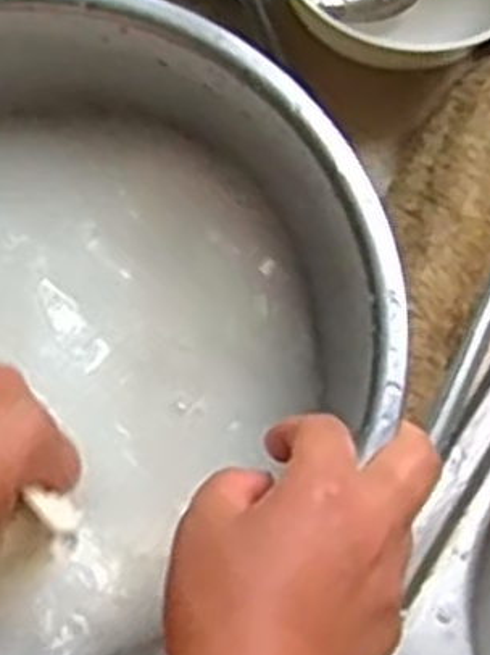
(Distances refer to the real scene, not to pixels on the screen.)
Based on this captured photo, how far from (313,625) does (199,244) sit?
0.20m

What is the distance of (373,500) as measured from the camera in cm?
45.1

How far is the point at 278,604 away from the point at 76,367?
17.8cm

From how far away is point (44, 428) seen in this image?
0.48m

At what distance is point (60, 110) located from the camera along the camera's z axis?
1.895 ft

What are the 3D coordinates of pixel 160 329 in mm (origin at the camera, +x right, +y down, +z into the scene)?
(-39, 1, 563)

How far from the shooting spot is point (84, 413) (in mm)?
559

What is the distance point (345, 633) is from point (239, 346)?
0.529 ft

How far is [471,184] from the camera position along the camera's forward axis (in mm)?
562

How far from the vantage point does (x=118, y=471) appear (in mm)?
554

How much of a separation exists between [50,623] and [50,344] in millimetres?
119

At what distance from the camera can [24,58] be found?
21.63 inches

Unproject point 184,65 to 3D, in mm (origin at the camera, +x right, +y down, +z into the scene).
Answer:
(-27, -117, 539)

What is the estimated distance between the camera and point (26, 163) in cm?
57.4

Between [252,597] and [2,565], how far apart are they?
14.9 cm

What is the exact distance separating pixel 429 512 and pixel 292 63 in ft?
0.79

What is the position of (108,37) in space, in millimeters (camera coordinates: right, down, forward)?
(-61, -129, 535)

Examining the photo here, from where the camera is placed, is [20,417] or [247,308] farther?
[247,308]

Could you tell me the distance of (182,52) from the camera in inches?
21.05
